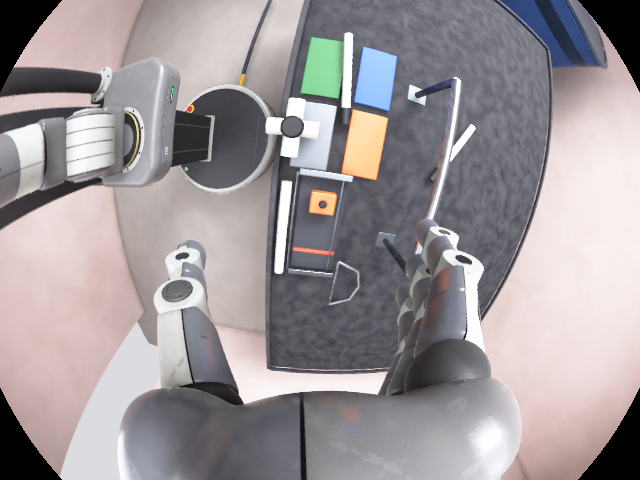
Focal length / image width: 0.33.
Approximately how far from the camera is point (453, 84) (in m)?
0.290

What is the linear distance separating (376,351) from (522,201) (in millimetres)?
970

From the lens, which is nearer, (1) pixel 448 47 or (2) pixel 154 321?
(1) pixel 448 47

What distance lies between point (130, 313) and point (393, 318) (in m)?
2.392

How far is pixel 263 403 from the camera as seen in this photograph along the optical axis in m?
0.030

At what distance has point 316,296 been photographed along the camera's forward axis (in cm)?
72.8

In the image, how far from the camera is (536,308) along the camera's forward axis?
3.388ft

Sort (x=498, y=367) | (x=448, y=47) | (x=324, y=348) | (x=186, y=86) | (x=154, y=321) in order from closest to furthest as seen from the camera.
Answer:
(x=448, y=47), (x=324, y=348), (x=186, y=86), (x=498, y=367), (x=154, y=321)

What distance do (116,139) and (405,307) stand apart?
0.555 metres

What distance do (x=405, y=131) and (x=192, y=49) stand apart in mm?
1502

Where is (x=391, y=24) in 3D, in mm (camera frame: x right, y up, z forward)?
(207, 623, 360)

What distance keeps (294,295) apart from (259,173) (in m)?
0.647

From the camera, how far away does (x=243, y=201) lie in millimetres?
1319

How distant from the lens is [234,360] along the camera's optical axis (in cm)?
149.3

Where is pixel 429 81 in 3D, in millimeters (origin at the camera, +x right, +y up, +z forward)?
(320, 464, 440)

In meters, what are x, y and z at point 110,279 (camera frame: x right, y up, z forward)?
(-1.874, -0.353, 1.212)

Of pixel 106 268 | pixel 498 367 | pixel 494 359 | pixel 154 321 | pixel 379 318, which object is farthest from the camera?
pixel 154 321

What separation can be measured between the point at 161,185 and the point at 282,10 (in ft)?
4.865

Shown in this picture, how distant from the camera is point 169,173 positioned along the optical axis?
1.187 m

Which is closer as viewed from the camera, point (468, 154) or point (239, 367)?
point (468, 154)

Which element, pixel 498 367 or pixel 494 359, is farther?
pixel 494 359

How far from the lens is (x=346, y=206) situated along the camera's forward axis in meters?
0.597

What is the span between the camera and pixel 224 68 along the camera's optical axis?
93.1cm
